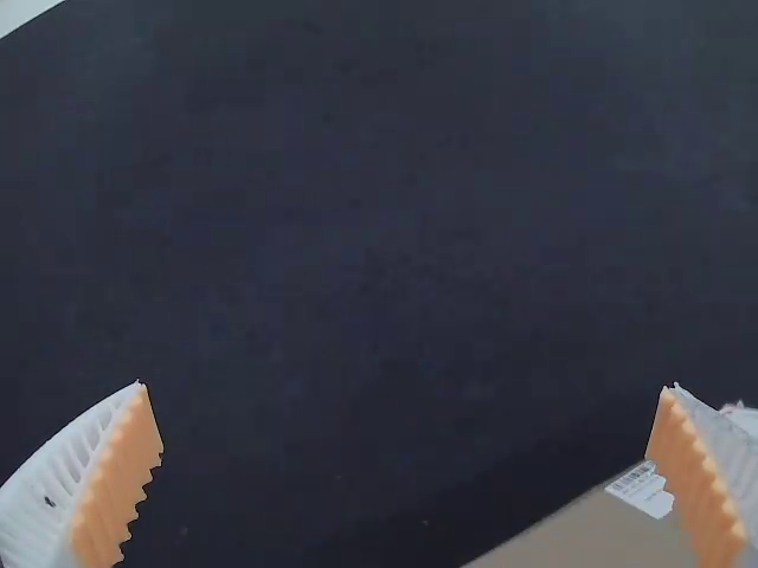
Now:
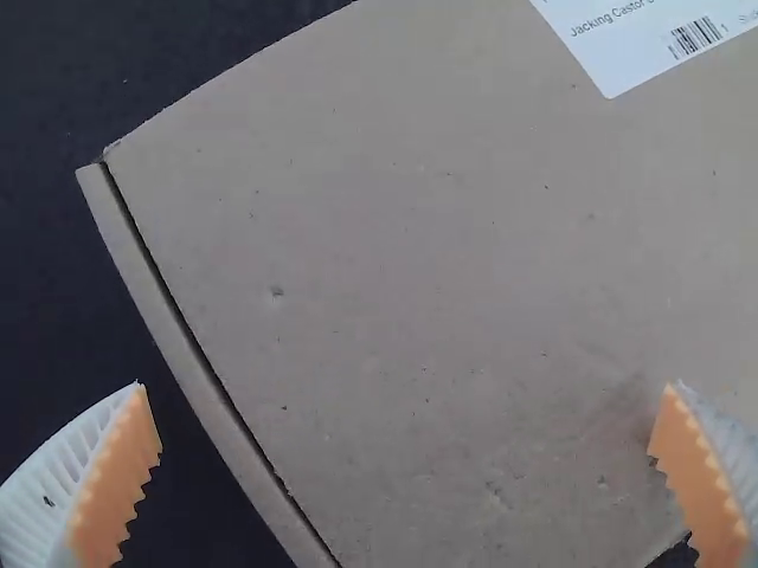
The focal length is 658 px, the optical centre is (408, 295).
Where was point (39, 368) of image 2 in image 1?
out of view
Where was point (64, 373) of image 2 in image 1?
out of view
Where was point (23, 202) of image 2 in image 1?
[252, 542]
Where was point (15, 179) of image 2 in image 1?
[244, 523]
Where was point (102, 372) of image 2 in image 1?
out of view
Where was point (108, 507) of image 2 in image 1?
on the gripper
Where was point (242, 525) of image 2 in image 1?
out of view
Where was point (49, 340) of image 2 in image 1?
out of view
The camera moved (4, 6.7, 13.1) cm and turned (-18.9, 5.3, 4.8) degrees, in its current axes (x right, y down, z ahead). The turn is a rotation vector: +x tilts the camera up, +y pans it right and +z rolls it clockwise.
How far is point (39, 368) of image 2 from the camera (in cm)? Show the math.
In image 1: out of view, so can't triangulate
Estimated depth ≈ 19.8 cm
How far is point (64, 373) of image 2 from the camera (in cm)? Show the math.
In image 1: out of view, so can't triangulate
Estimated depth ≈ 19.8 cm
